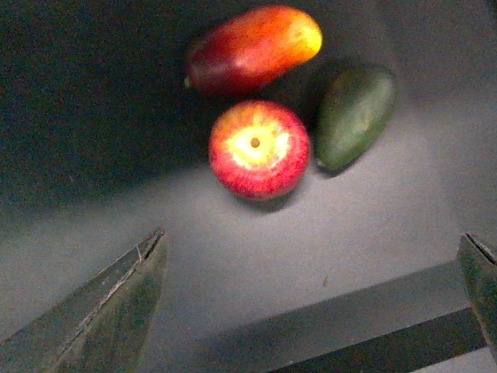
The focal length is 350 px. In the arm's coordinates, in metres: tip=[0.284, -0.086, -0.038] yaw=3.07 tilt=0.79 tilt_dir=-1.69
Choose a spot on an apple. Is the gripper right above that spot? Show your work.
Apple: pixel (259, 150)
Where the gripper would land: (279, 253)
Gap right in the picture: about -0.018 m
Gap up in the picture: about 0.064 m
Picture right, in the arm's axes = (cos(yaw), sin(yaw)) = (cos(3.07), sin(3.07)) = (-0.997, 0.072)
Picture up, in the arm's axes = (-sin(yaw), cos(yaw)) = (-0.072, -0.997)
Move = gap right * picture right + gap up * picture up = -0.018 * (-0.997, 0.072) + 0.064 * (-0.072, -0.997) = (0.013, -0.065) m
Target = tip + move = (0.284, -0.086) + (0.013, -0.065) = (0.297, -0.151) m
Distance to move = sqrt(0.013^2 + (-0.065)^2) = 0.066 m
Lined up (within 0.02 m)? 0.066 >= 0.02, so no
